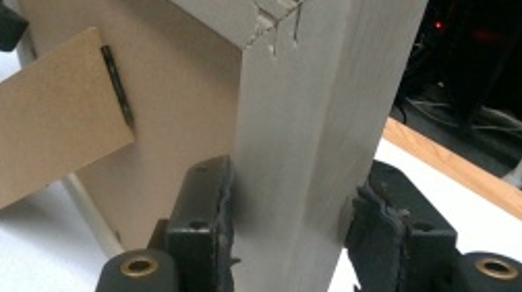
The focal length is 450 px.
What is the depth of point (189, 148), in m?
0.150
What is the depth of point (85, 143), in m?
0.204
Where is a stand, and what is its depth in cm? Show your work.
Position in the image: (34, 119)
Opposite edges: (10, 77), (61, 177)
Apparent size = sqrt((61 - 10)**2 + (177 - 77)**2) = 112 px
Real size ~ 5.7 cm
Depth = focal length * real size / apparent size = 450 * 5.7 / 112 = 22.9 cm
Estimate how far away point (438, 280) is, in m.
0.073
